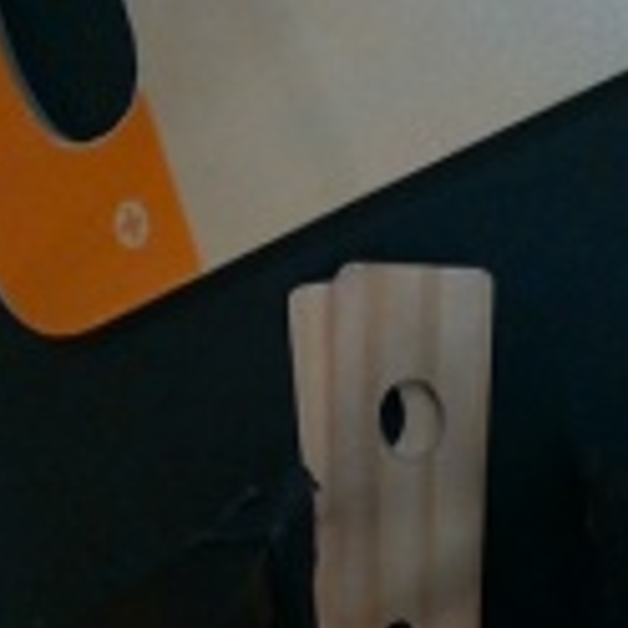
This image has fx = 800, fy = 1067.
The photo places point (392,184) at a depth of 14.2 cm.
Point (210,17) and point (387,584) are 8.2 cm apart.
The depth of point (210,17) is 14.6 cm.
The distance between the lens and point (372,422) is 14.1 cm.
